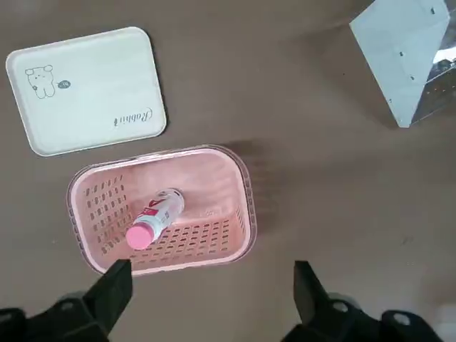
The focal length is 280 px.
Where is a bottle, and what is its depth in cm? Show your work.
Location: (165, 206)
Opposite edges: (143, 209), (165, 228)
Apparent size = sqrt((165 - 143)^2 + (228 - 209)^2) = 29 px
Physical size ≈ 4.9 cm
Depth = focal length * physical size / apparent size = 280 * 4.9 / 29 = 47.3 cm
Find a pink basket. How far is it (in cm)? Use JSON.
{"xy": [214, 231], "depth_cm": 56.1}
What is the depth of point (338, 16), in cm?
54.2
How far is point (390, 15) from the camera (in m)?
0.427
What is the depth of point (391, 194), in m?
0.602
